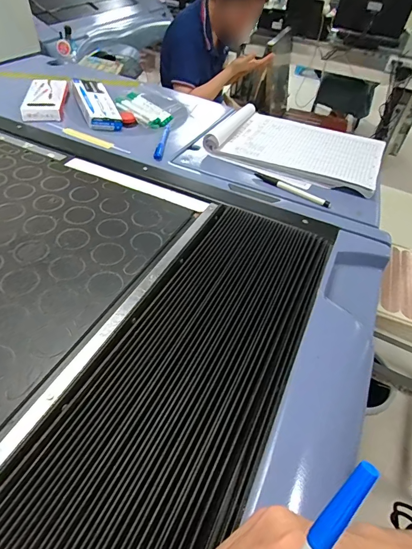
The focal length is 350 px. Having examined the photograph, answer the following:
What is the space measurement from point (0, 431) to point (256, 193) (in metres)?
0.459

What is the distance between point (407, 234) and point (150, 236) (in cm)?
88.7

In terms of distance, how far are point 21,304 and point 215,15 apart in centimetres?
145.9

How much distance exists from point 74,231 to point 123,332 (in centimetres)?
18.0

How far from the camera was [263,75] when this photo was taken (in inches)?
82.64

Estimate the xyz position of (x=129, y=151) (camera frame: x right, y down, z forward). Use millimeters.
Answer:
(-138, -223, 637)

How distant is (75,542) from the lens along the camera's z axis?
0.248 meters

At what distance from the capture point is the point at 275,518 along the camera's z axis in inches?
8.02

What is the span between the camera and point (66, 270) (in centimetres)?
41.7

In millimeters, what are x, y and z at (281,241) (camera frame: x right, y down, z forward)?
(104, -46, 489)

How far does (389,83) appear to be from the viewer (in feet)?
7.339

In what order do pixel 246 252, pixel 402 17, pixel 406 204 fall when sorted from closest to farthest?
pixel 246 252 → pixel 406 204 → pixel 402 17

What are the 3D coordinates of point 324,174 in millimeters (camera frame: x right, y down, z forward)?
(206, -174, 613)

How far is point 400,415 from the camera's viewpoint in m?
1.278

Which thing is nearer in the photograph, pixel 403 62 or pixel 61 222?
pixel 61 222

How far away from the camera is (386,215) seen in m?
1.068

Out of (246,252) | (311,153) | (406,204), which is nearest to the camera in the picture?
(246,252)

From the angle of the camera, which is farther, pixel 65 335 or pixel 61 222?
pixel 61 222

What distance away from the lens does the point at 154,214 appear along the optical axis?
0.513 m

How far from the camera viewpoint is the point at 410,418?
126.8cm

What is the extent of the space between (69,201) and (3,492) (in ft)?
1.218

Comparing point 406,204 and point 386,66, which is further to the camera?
point 386,66

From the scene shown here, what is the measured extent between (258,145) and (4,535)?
65.3 centimetres
